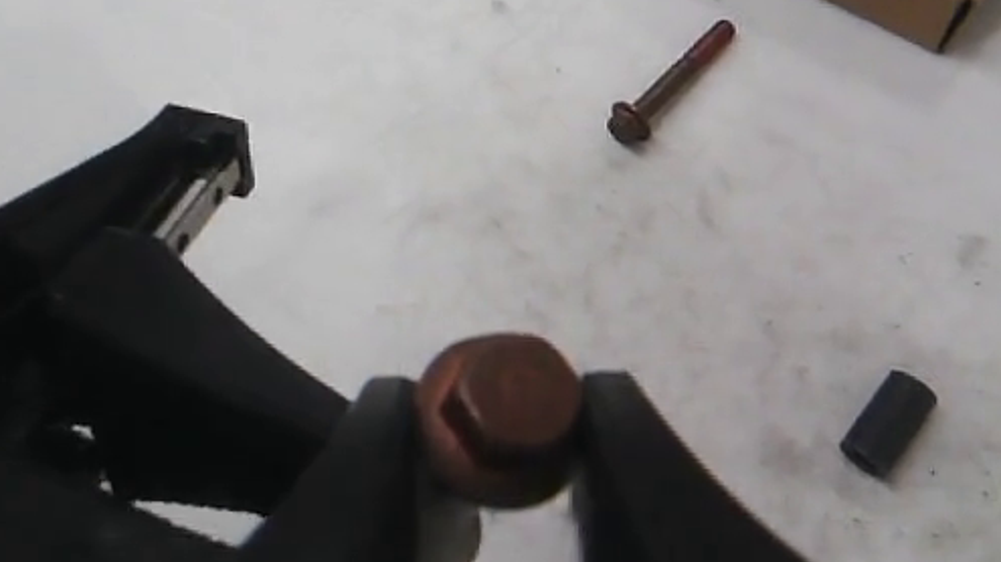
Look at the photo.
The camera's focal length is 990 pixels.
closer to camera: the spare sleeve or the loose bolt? The spare sleeve.
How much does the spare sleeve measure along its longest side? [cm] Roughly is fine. 4 centimetres.
